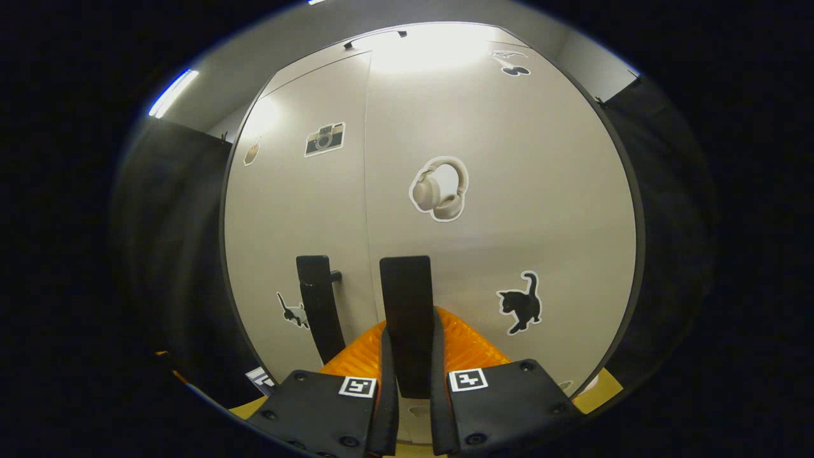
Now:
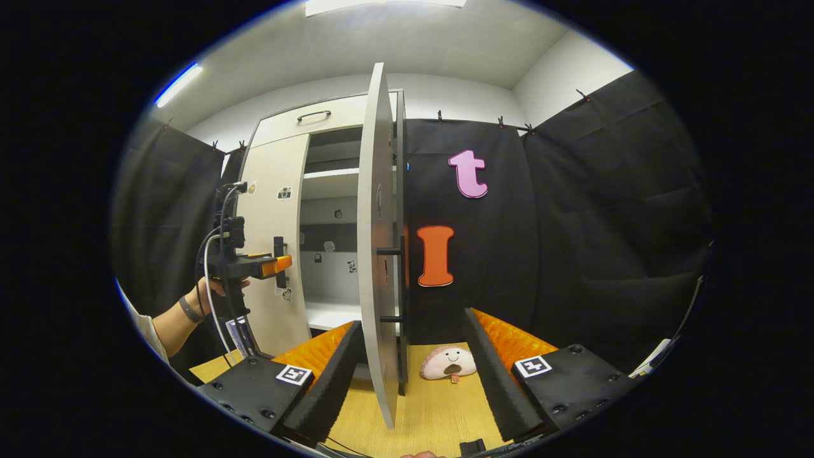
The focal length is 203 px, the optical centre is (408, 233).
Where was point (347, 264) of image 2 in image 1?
hidden
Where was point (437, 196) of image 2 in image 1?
hidden
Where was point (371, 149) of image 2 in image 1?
moved
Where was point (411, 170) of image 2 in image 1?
hidden
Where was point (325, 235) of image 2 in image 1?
hidden
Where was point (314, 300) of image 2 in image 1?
hidden
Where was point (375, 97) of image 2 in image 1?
moved
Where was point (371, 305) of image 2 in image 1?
moved
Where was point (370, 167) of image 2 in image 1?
moved
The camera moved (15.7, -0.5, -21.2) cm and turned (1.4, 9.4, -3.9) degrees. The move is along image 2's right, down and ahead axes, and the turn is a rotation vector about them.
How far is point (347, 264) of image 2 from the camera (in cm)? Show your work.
In image 1: hidden, so can't triangulate
Depth ~ 42.8 cm
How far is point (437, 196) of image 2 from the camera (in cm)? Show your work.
In image 1: hidden, so can't triangulate
Depth ~ 50.1 cm
